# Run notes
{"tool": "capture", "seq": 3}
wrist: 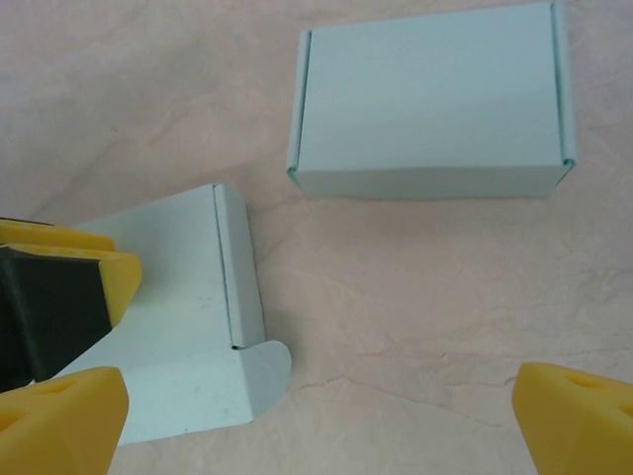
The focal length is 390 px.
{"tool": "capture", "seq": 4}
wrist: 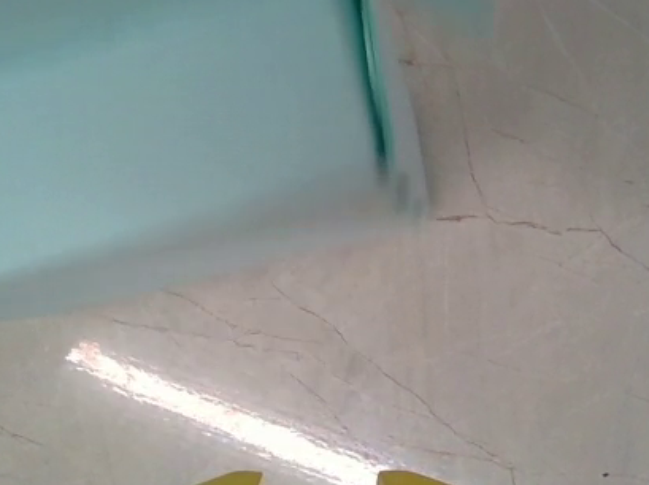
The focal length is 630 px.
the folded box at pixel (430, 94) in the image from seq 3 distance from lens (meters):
0.221
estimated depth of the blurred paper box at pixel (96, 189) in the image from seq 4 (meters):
0.119
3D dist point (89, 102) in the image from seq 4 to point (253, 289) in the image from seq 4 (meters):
0.118
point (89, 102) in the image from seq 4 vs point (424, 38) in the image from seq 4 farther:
point (424, 38) in the image from seq 4
